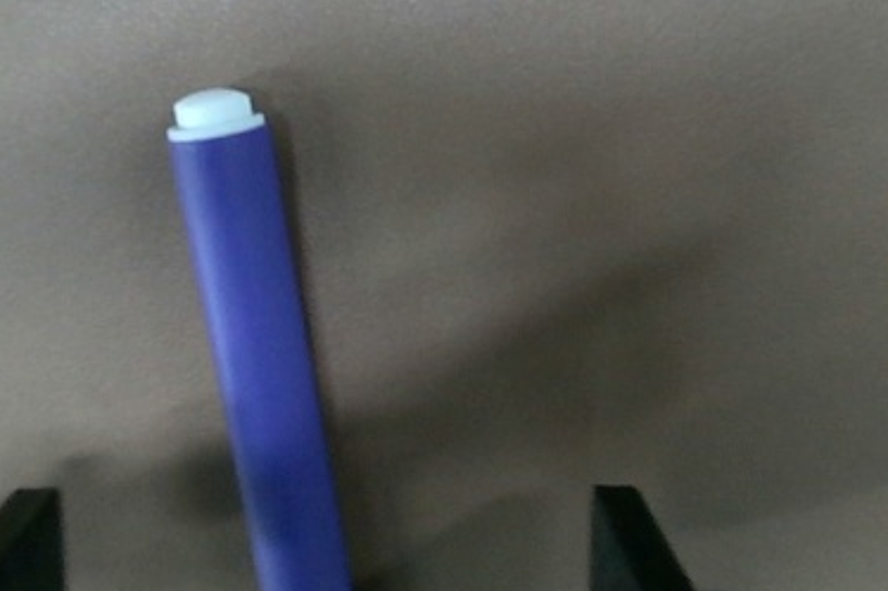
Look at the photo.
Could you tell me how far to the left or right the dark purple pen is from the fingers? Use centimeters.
1.0cm left.
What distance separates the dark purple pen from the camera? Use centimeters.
14.1cm.
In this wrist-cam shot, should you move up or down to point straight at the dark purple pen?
Up.
